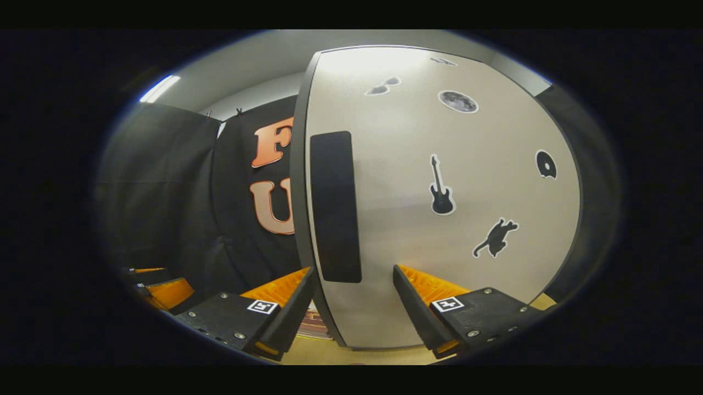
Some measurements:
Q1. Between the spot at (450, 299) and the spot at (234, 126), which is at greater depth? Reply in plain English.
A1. Of the spot at (450, 299) and the spot at (234, 126), the more distant from the viewpoint is the spot at (234, 126).

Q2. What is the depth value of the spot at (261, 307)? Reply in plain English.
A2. The range from the camera to the spot at (261, 307) is 0.065 metres.

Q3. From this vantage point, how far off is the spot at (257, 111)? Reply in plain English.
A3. The spot at (257, 111) lies at roughly 0.424 metres from the camera.

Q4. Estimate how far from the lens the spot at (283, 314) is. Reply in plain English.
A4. The range from the camera to the spot at (283, 314) is 0.069 metres.

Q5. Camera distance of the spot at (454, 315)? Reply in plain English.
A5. The spot at (454, 315) sits 0.051 metres from the camera.

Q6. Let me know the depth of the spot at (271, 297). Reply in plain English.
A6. From the lens, the spot at (271, 297) is about 0.086 metres away.

